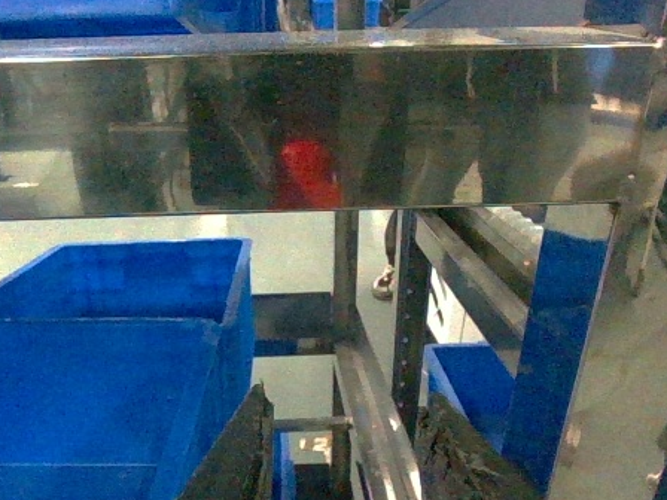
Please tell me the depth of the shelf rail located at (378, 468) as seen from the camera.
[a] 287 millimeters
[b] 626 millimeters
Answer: b
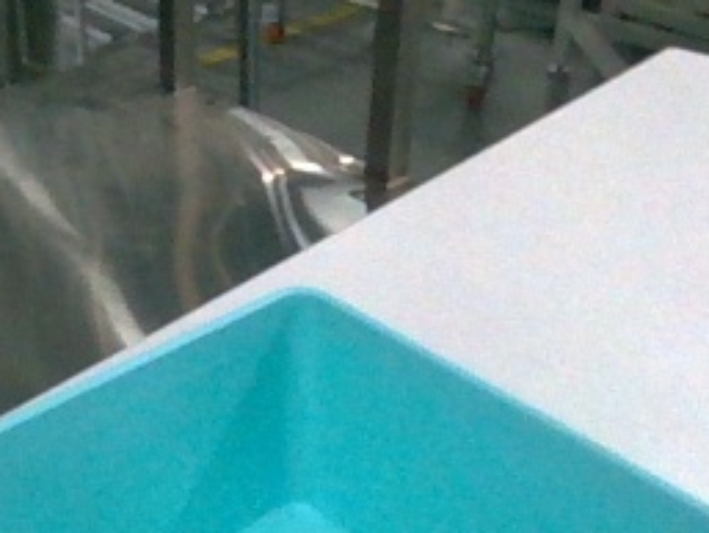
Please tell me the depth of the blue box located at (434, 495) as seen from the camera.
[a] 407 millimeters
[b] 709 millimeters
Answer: a
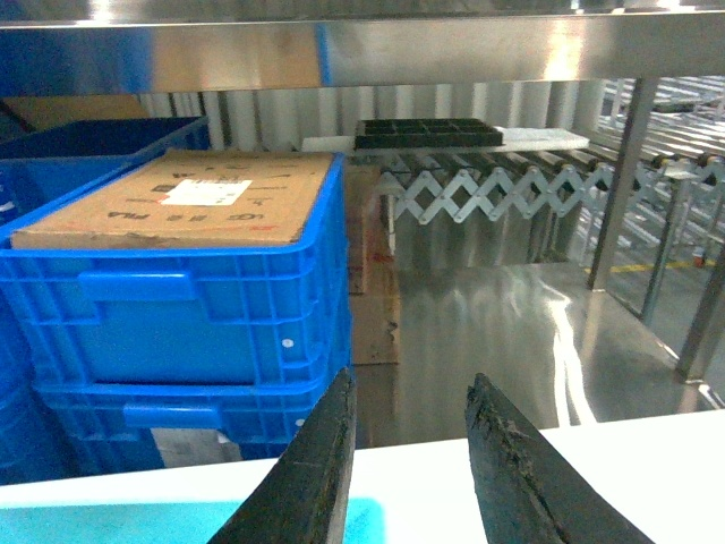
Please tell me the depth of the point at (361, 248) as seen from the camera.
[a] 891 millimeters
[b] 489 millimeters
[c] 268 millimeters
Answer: a
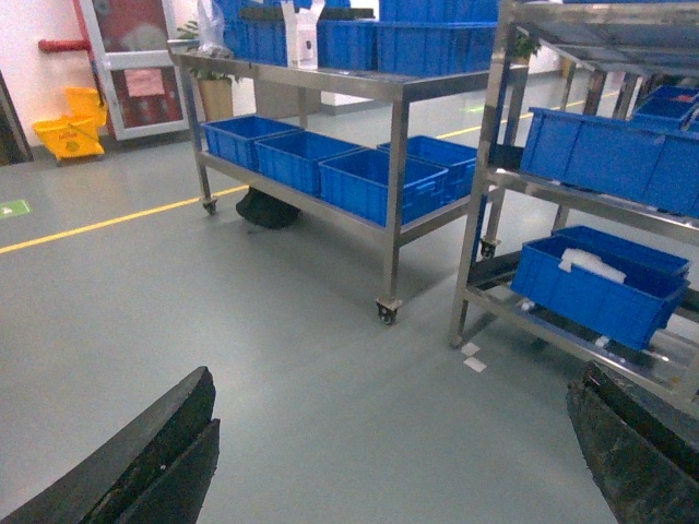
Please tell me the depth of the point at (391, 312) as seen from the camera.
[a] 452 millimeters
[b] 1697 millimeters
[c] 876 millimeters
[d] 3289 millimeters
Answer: b
